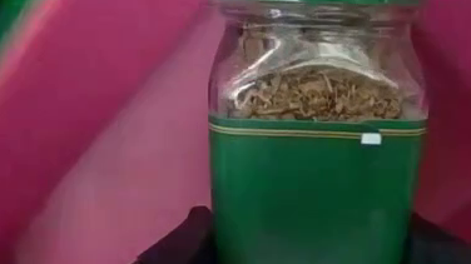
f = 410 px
Imagine arms parked at each side of the frame. Which arm, left or right, would need to stretch less to reach the pink tray @ (x=83, y=167)?
left
To put the pink tray @ (x=83, y=167) at the image centre by sliding the object itself, should it move left or right?
right
